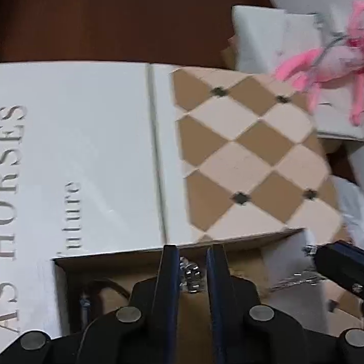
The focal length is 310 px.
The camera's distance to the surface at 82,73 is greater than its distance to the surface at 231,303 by twenty-one centimetres.
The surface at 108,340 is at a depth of seven centimetres.
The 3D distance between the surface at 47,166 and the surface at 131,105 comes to ten centimetres.
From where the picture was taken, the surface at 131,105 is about twenty-nine centimetres away.
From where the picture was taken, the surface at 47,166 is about twenty-five centimetres away.
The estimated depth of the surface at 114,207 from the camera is twenty-five centimetres.
